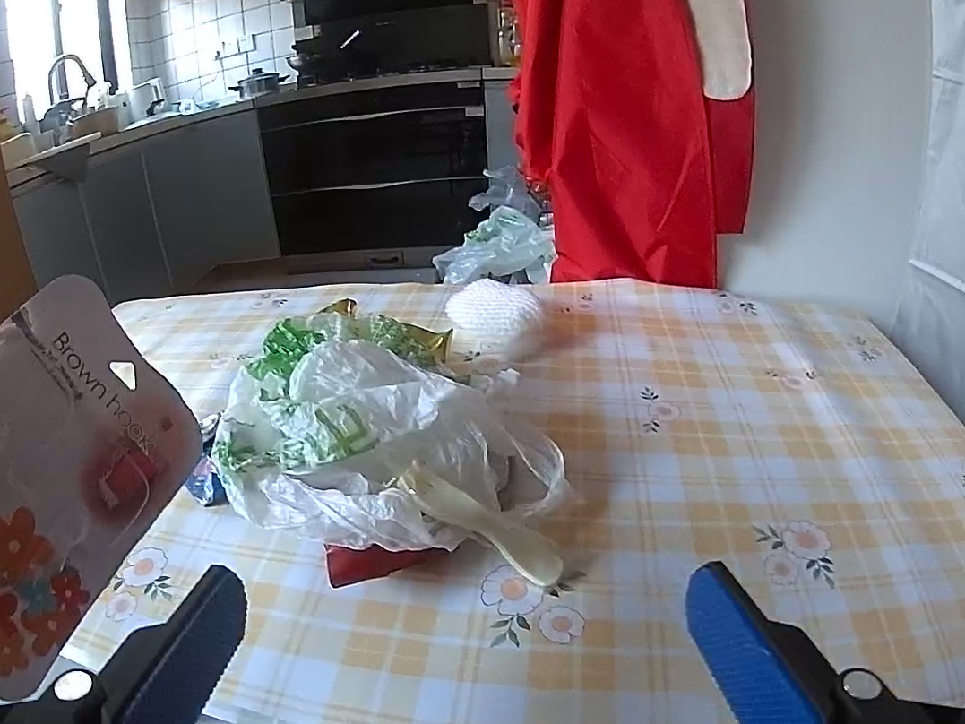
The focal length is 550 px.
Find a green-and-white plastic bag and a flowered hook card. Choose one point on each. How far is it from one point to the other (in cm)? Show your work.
Green-and-white plastic bag: pixel (340, 403), depth ≈ 33.5 cm
Flowered hook card: pixel (16, 492), depth ≈ 15.7 cm
Gap across the image ≈ 10.1 cm
Depth gap = 33.5 − 15.7 = 17.8 cm
Straight-line distance = √(gap across the image² + depth gap²) = √(10.1² + 17.8²) = 20.5 cm
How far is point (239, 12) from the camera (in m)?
2.022
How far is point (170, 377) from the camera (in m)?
0.577
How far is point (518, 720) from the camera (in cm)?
25.8
